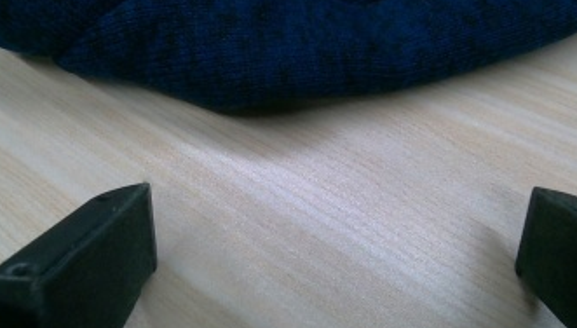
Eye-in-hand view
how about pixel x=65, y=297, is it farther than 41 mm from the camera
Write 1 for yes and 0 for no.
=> 1
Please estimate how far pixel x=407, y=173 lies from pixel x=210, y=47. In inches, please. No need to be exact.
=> Approximately 3 in
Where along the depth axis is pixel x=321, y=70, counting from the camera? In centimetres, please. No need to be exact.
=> Approximately 11 cm
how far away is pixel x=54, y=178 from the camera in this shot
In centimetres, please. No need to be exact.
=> Approximately 11 cm
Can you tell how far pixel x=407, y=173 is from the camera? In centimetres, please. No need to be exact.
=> Approximately 11 cm
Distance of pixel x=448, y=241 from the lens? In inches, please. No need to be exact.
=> Approximately 4 in
